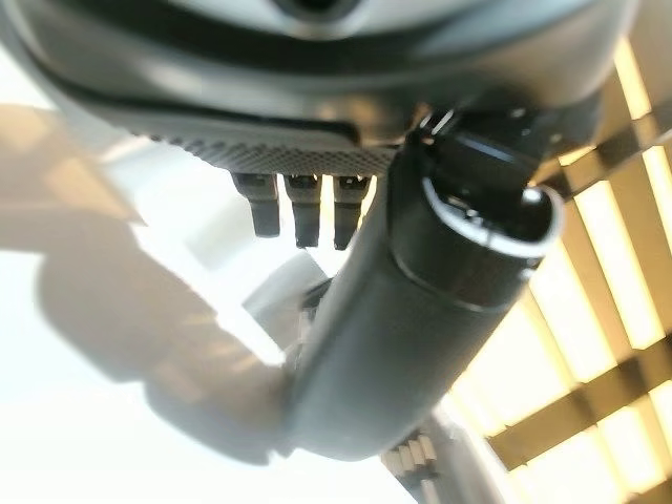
> From where this photo was taken, how far away is the point at 75,447 in inches? Digits only.
2.4
> How far away does the point at 333,65 sit from the point where this was shot in inches? Digits only.
1.7
> Tell me which of the point at 235,445 and the point at 348,131 sits nearer to the lens.
point at 348,131
> What's the z-distance of the point at 379,182 from the camera in inches? Digits only.
2.4
> Need depth of the point at 162,314 from the camera. Use inches. Digits only.
3.8
